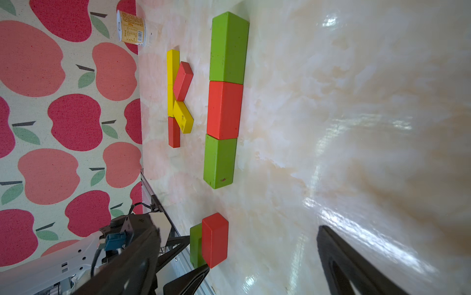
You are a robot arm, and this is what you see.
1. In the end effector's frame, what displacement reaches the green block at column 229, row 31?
0.9 centimeters to the left, 10.7 centimeters up and 13.2 centimeters forward, relative to the hand.
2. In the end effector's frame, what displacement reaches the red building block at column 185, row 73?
8.7 centimeters to the left, 6.2 centimeters up and 23.1 centimeters forward, relative to the hand.
